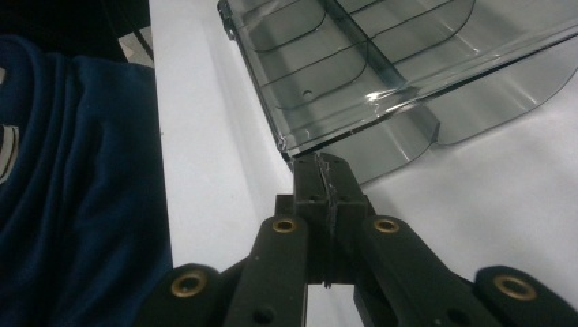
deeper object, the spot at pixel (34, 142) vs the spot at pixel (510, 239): spot at pixel (34, 142)
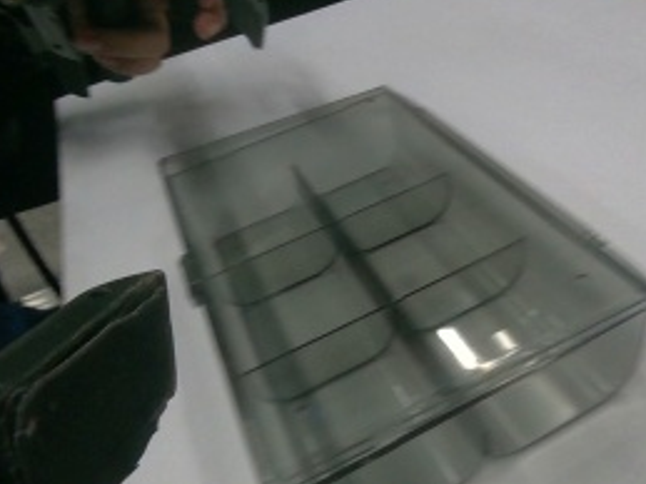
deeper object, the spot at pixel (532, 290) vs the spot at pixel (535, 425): spot at pixel (532, 290)
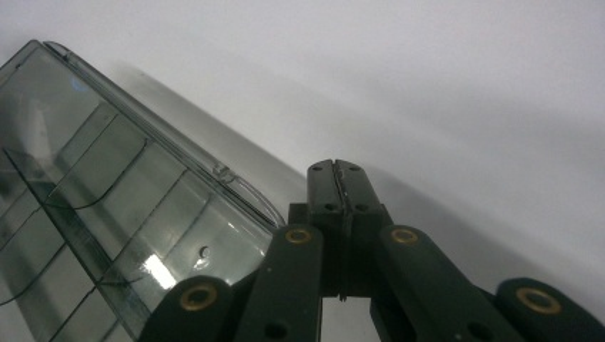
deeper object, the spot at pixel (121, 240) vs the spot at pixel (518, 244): spot at pixel (121, 240)
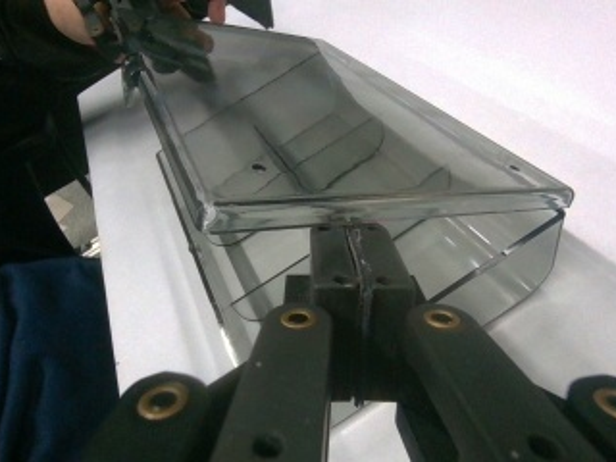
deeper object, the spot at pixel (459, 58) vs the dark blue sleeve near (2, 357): spot at pixel (459, 58)
